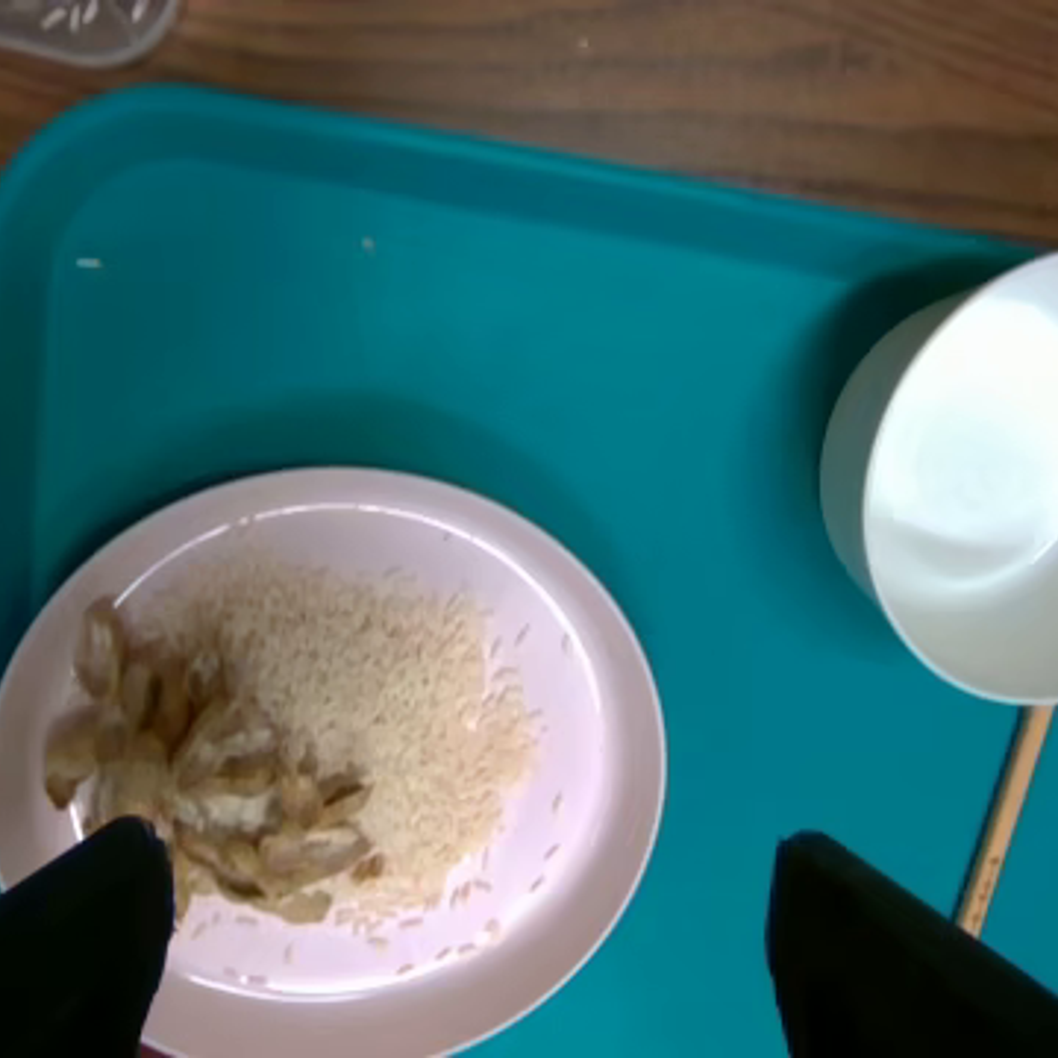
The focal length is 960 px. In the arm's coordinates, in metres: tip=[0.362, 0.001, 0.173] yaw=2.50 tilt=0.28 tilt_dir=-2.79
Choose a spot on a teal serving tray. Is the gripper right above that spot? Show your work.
Teal serving tray: pixel (298, 289)
Spot straight below the gripper: (373, 523)
Gap right in the picture ≈ -0.018 m
Gap up in the picture ≈ 0.060 m
Picture right, in the arm's axes = (cos(yaw), sin(yaw)) = (cos(2.50), sin(2.50)) = (-0.801, 0.598)
Picture up, in the arm's axes = (-sin(yaw), cos(yaw)) = (-0.598, -0.801)
Move = gap right × picture right + gap up × picture up = -0.018 × (-0.801, 0.598) + 0.060 × (-0.598, -0.801) = (-0.021, -0.059) m
Goal = tip + move = (0.362, 0.001) + (-0.021, -0.059) = (0.341, -0.058) m
Length of the move = √((-0.021)² + (-0.059)²) = 0.063 m
Lined up (within 0.02 m)? 0.063 ≥ 0.02, so no
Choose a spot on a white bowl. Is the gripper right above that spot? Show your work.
White bowl: pixel (1053, 436)
Spot straight below the gripper: (373, 523)
Gap right in the picture ≈ 0.204 m
Gap up in the picture ≈ 0.021 m
Picture right, in the arm's axes = (cos(yaw), sin(yaw)) = (cos(2.50), sin(2.50)) = (-0.801, 0.598)
Picture up, in the arm's axes = (-sin(yaw), cos(yaw)) = (-0.598, -0.801)
Move = gap right × picture right + gap up × picture up = 0.204 × (-0.801, 0.598) + 0.021 × (-0.598, -0.801) = (-0.176, 0.105) m
Goal = tip + move = (0.362, 0.001) + (-0.176, 0.105) = (0.186, 0.106) m
Length of the move = √((-0.176)² + 0.105²) = 0.205 m
Lined up (within 0.02 m)? 0.205 ≥ 0.02, so no
